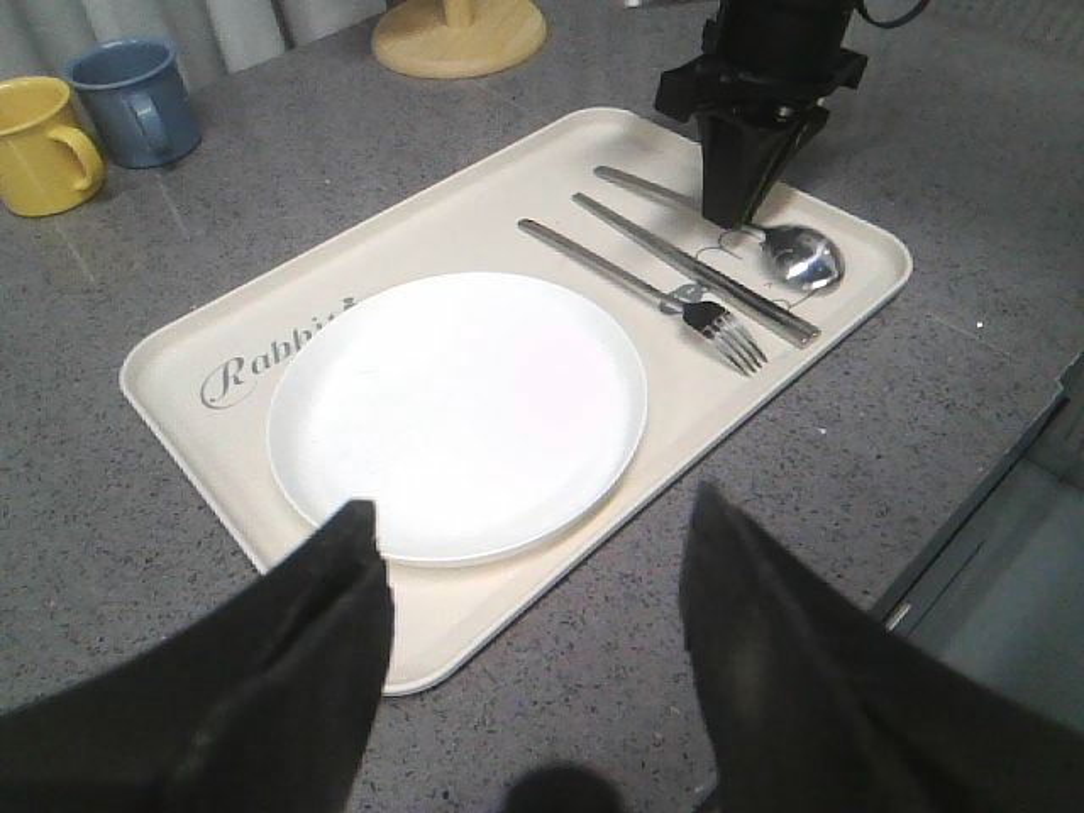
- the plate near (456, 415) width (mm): 180
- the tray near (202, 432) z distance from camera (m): 0.421
